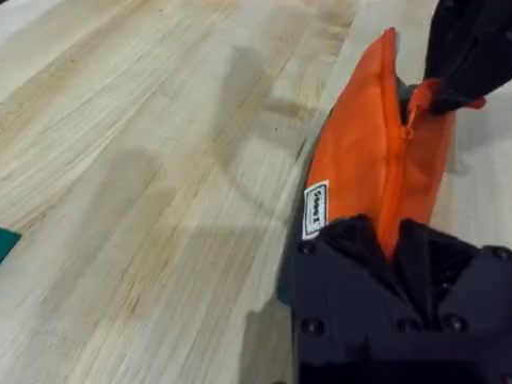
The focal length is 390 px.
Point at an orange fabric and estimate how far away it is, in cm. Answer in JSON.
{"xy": [378, 163], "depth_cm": 21.3}
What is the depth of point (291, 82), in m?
0.381
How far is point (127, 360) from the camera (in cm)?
21.2
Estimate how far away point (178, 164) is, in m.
0.296
